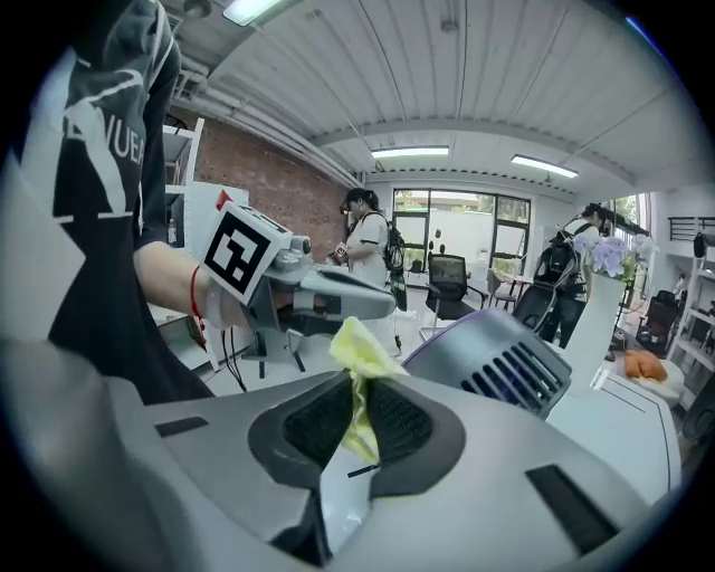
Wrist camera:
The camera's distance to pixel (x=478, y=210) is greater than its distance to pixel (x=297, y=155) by 3.4 ft.
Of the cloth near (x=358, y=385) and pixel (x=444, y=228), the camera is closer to the cloth near (x=358, y=385).
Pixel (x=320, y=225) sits 10.7 ft from the camera.
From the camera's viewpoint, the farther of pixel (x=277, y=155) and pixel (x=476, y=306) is pixel (x=476, y=306).
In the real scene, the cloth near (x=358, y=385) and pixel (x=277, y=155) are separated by 10.2 ft, point to point.
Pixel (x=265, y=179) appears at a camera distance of 6.4 ft.
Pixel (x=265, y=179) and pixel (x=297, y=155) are 2.5 ft apart.
